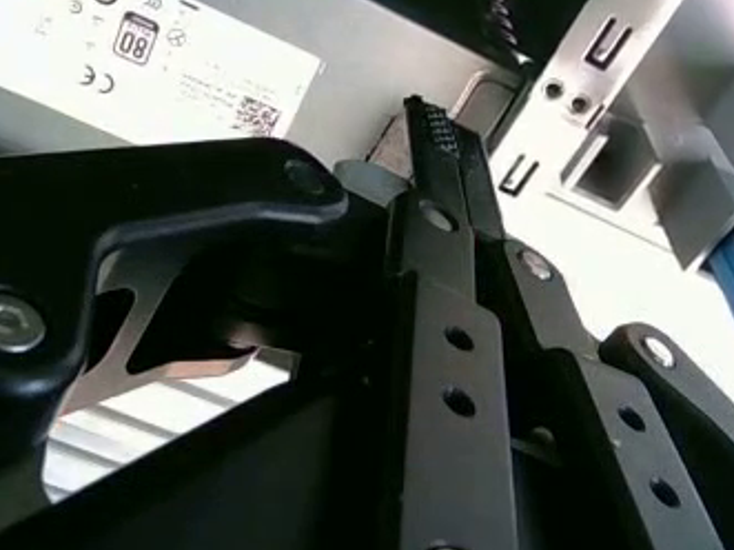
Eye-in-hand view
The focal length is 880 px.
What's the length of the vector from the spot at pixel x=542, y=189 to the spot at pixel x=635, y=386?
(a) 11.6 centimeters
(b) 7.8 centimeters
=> a
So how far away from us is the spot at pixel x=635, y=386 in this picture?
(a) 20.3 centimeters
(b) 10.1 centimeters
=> b
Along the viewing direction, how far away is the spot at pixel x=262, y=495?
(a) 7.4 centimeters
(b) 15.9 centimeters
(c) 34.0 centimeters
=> a
